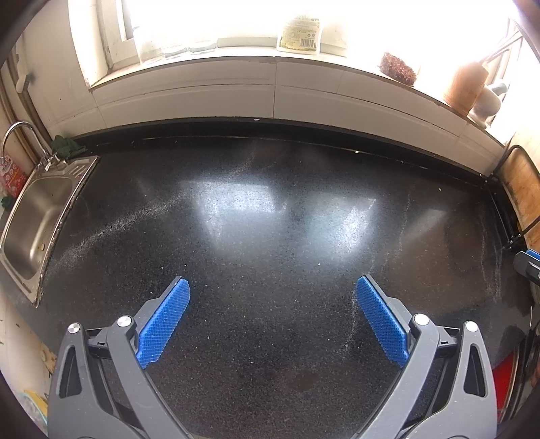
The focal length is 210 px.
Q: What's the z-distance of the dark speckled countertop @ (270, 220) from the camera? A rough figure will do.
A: Around 0.30 meters
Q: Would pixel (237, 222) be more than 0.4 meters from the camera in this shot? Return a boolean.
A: False
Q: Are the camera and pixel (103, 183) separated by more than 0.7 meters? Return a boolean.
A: False
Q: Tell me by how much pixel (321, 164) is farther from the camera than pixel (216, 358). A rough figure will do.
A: Around 0.17 meters
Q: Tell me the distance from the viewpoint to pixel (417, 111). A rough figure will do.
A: Around 0.30 meters
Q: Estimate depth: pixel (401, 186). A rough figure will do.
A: Around 0.36 meters
